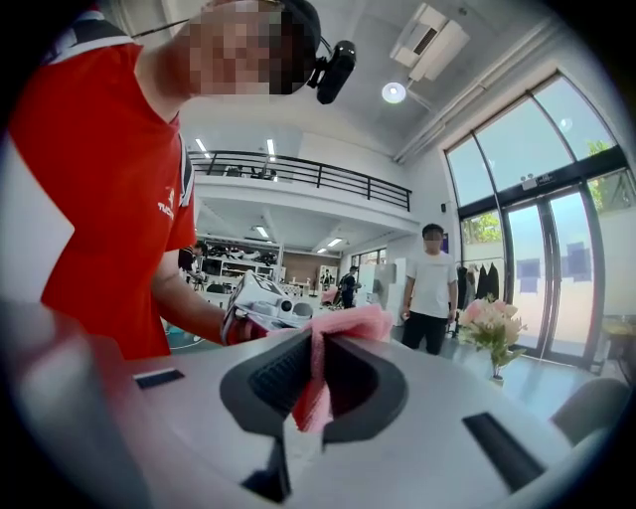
**Question:** Calculate the distance from the spot at pixel (329, 221) to the spot at pixel (432, 285). Answer in feet.
**Answer:** About 10.3ft, straight-line.

**Question:** Calculate the distance from the spot at pixel (325, 137) to the spot at pixel (376, 218). Answer in feet.
**Answer:** About 9.2ft, straight-line.

**Question:** Calculate the distance from the spot at pixel (423, 316) to the spot at pixel (296, 258). Answer in feet.
**Answer:** About 19.8ft, straight-line.

**Question:** ok so the spot at pixel (423, 316) and the spot at pixel (338, 181), which one is further away from the camera in this shot
**Answer:** I'd go with the spot at pixel (338, 181).

**Question:** Give me the range from the camera to the spot at pixel (376, 218). Answer in feet.
**Answer:** About 10.7ft.

**Question:** nearer the camera? the spot at pixel (296, 258) or the spot at pixel (325, 137)
**Answer:** The spot at pixel (325, 137) is the nearer one.

**Question:** Checking: how far is the spot at pixel (432, 285) from my camera right now, in feet?
**Answer:** Roughly 4.0ft from the viewpoint.

**Question:** Distance of the spot at pixel (329, 221) from the lens, in feet?
**Answer:** Its depth is about 13.1ft.

